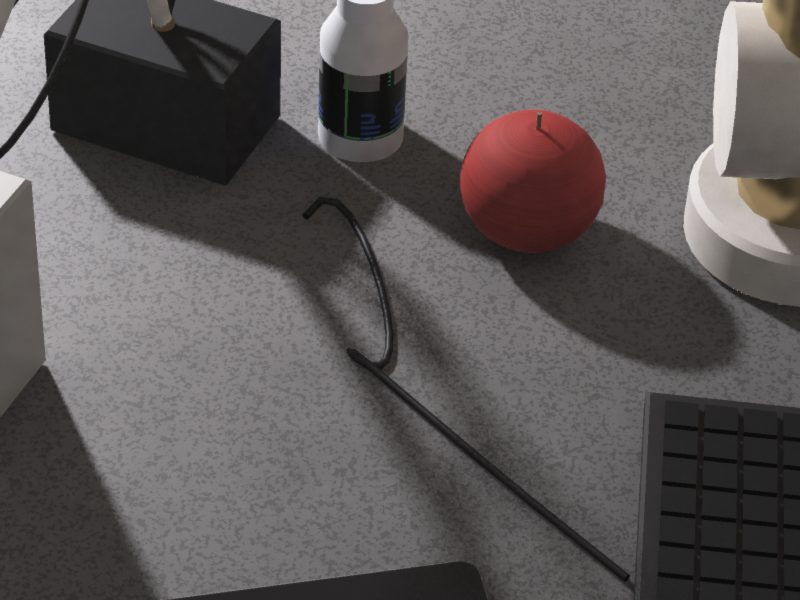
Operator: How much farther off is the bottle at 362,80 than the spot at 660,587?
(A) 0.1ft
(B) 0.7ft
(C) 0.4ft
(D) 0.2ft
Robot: B
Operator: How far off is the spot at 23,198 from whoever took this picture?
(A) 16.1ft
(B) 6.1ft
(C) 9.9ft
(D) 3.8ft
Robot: D
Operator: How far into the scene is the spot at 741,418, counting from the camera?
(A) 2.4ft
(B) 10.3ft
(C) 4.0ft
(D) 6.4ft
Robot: C
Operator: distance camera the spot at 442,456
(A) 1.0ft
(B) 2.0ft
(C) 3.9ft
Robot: C
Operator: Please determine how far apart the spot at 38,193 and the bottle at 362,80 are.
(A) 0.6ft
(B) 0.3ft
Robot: A
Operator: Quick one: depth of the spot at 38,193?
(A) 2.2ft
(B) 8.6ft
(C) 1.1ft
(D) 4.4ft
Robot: D
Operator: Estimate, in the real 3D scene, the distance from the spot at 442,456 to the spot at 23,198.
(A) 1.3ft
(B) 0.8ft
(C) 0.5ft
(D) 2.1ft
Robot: B
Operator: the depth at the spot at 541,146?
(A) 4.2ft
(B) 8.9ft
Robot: A
